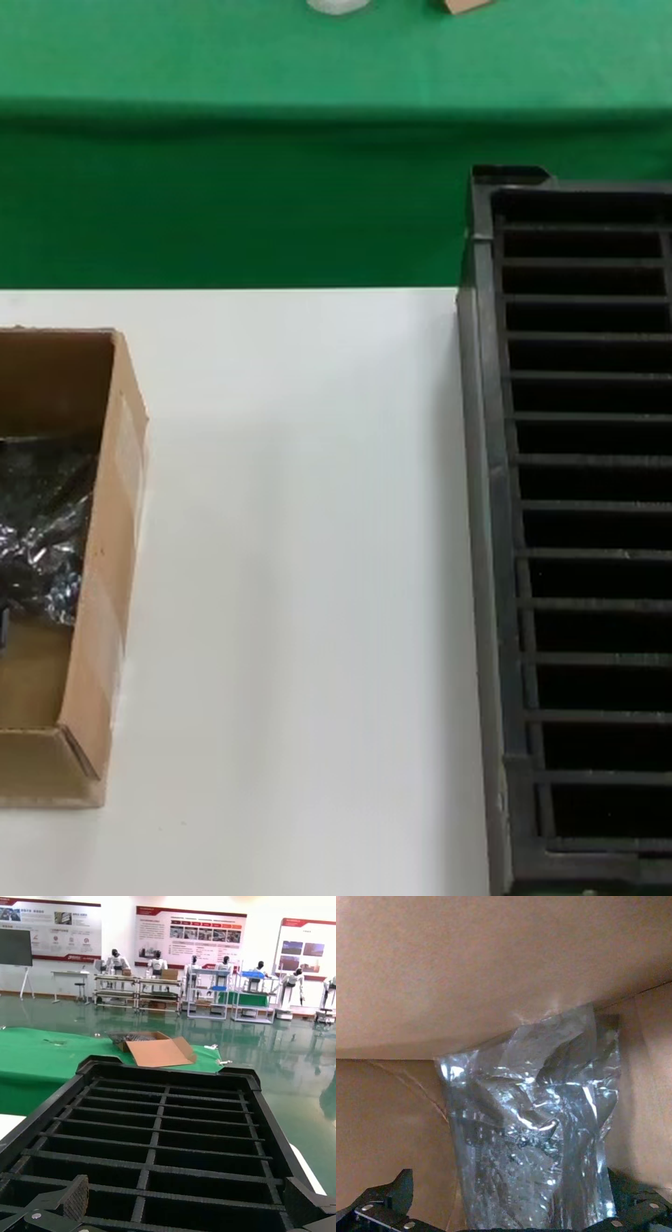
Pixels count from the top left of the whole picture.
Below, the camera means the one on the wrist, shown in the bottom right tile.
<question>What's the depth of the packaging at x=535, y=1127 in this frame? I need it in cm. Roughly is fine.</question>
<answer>The camera is 19 centimeters from the packaging at x=535, y=1127.</answer>
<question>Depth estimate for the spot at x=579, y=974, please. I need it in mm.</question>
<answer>About 133 millimeters.</answer>
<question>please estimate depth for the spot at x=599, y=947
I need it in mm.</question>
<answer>Close to 112 millimeters.</answer>
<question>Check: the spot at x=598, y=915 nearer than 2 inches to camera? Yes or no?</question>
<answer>No.</answer>
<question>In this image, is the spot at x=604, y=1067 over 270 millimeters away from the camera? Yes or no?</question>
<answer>No.</answer>
